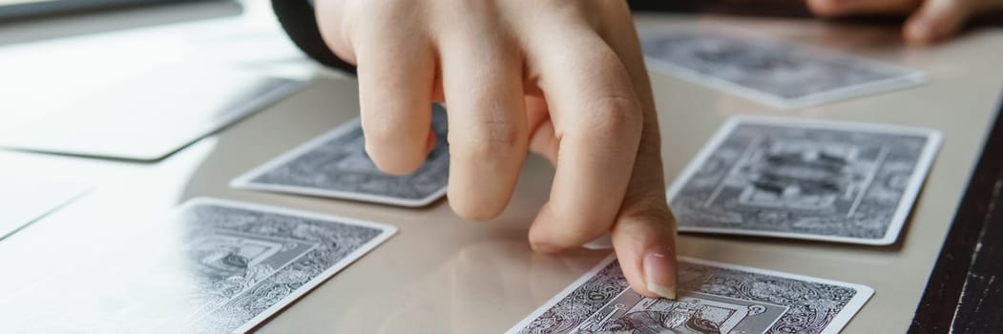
The tarot card near (771,67) has a depth from the camera of 60 centimetres.
